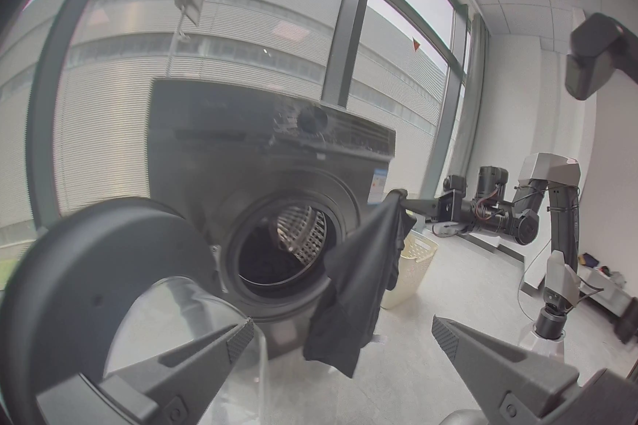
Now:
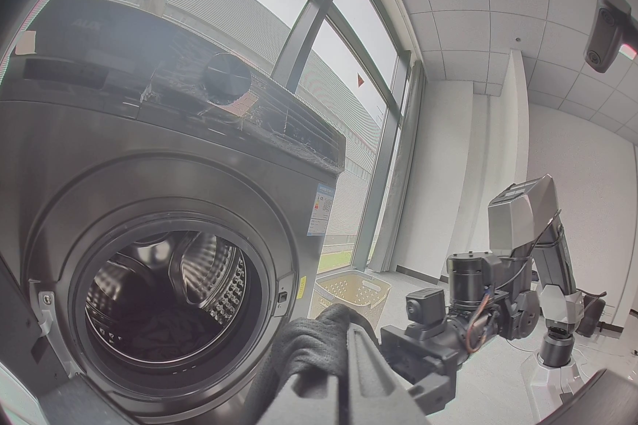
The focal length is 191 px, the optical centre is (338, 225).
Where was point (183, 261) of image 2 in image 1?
[278, 220]
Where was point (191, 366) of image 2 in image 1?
[287, 287]
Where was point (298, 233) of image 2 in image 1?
[361, 203]
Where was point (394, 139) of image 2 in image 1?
[457, 96]
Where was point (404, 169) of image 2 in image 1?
[468, 130]
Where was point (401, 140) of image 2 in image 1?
[465, 97]
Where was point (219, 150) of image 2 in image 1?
[313, 162]
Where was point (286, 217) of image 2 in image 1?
[353, 194]
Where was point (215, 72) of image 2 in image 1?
[304, 117]
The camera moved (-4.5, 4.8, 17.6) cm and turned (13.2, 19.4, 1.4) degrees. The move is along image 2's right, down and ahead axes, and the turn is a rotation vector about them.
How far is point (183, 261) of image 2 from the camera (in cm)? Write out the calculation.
In image 1: (278, 220)
Lens distortion: too large to triangulate
Depth ≈ 42.0 cm
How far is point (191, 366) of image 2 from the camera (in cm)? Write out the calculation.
In image 1: (287, 287)
Lens distortion: too large to triangulate
Depth ≈ 25.5 cm
